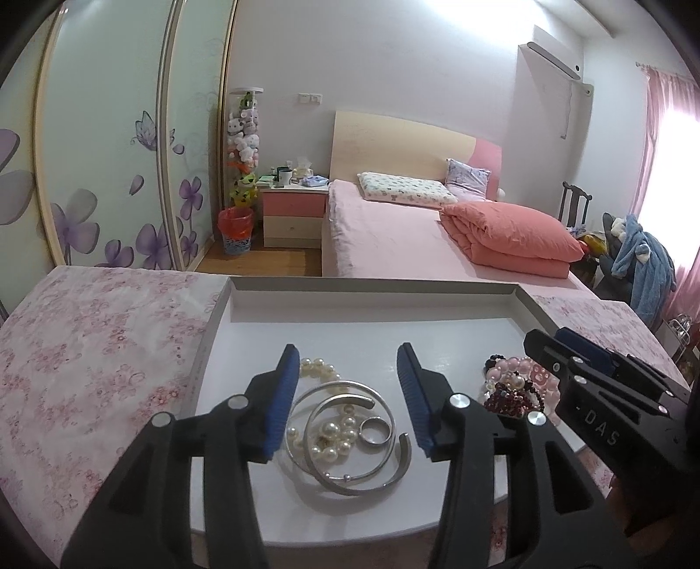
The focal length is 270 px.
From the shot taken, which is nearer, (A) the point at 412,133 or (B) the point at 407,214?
(B) the point at 407,214

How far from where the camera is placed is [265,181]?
1698mm

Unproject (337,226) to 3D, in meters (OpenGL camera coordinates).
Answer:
(-0.059, 0.292, -1.297)

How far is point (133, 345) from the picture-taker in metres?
0.179

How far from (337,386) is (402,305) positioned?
0.119m

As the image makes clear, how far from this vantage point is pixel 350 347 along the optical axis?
0.724 feet

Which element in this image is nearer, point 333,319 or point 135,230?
point 333,319

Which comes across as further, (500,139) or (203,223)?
(500,139)

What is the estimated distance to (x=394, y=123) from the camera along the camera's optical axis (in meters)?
1.754

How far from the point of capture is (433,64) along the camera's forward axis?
1518mm

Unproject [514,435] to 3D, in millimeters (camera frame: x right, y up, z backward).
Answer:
(50, -45, -60)

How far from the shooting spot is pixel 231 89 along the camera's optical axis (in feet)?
4.913

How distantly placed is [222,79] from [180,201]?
3.450 feet

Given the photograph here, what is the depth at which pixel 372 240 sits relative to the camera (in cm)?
116.4

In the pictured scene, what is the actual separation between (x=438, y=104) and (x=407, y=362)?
2.309m

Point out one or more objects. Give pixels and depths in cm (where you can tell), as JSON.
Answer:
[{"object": "small silver ring", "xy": [375, 431]}, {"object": "floral tablecloth", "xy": [101, 350]}, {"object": "red bin", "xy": [236, 230], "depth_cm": 169.3}, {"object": "pink bed", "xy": [416, 245], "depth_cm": 117.8}, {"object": "white pearl strand", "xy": [337, 431]}, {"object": "shallow white tray", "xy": [372, 302], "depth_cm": 25.9}]

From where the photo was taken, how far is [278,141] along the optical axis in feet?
5.909

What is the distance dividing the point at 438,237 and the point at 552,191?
210.2 cm
